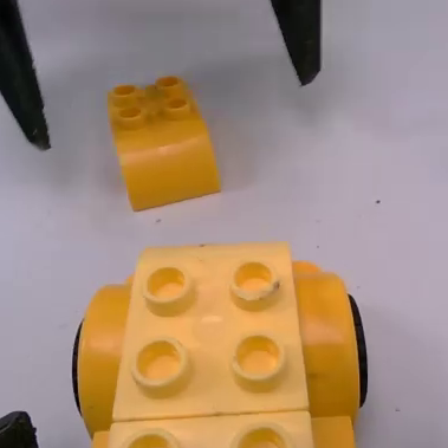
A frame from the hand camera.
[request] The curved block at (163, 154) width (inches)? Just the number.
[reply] 1.2
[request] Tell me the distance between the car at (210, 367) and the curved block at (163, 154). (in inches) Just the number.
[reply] 3.8
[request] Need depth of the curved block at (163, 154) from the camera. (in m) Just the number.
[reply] 0.157
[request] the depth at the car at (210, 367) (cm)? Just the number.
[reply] 8.2
